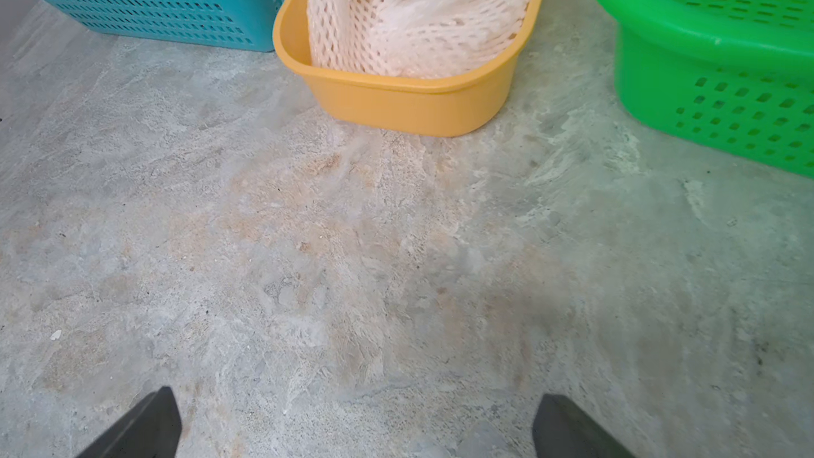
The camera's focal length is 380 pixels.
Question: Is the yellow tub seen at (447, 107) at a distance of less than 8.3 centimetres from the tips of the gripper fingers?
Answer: no

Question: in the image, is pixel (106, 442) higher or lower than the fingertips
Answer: lower

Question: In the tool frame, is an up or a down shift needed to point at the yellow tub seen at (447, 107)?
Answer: up

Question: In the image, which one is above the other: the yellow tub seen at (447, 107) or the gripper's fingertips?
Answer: the yellow tub seen at (447, 107)

